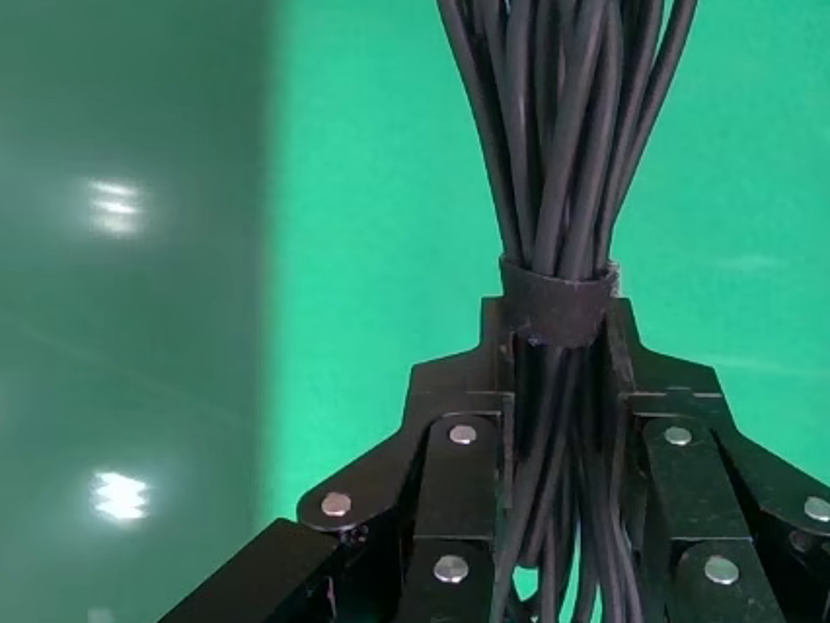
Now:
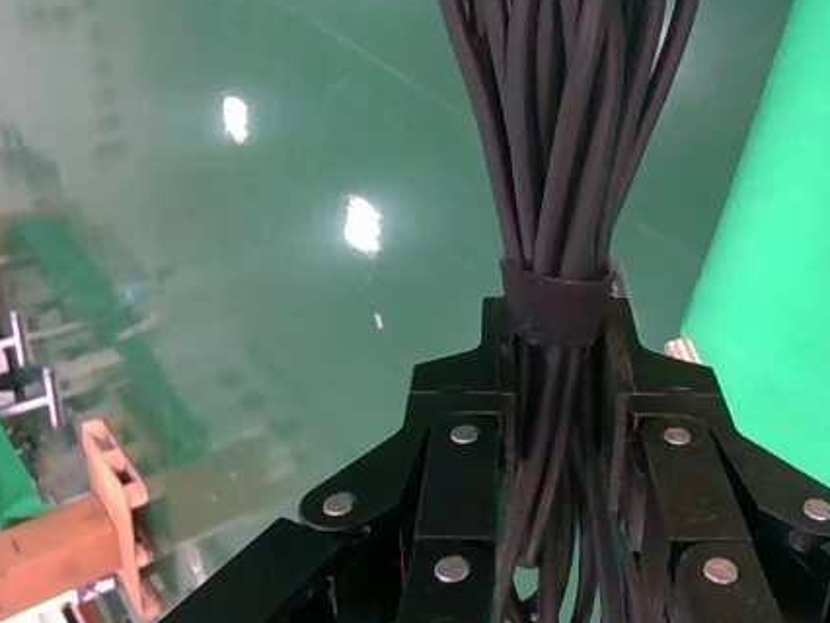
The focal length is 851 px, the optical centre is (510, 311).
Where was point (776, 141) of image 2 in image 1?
[287, 419]
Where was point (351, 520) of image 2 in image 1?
on the gripper
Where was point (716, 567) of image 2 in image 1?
on the gripper
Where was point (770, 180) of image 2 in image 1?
[291, 455]
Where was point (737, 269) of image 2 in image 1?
hidden
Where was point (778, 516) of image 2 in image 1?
on the gripper
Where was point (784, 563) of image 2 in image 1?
on the gripper
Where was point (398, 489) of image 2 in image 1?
on the gripper
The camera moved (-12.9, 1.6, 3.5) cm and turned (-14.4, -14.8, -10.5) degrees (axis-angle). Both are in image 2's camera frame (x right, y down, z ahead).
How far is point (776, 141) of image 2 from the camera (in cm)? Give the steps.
In image 1: (287, 419)
Lens distortion: small
With the camera's turn undone = (287, 419) rotated by (14.4, 14.8, 10.5) degrees = (515, 183)
Disparity in x = 515 - 776 = -261 px
Pixels from centre = 515 - 510 = 5 px
Depth = (focal length * move right - pixels from centre * move ahead) / disparity = (851 * (-12.9) - 5 * 3.5) / (-261) = (-10977.9 - 17.5) / (-261) = -10995.4 / (-261) = 42.1 cm
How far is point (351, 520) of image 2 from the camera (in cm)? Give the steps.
In image 1: it moves with the camera, so can't triangulate
Depth: about 10.6 cm
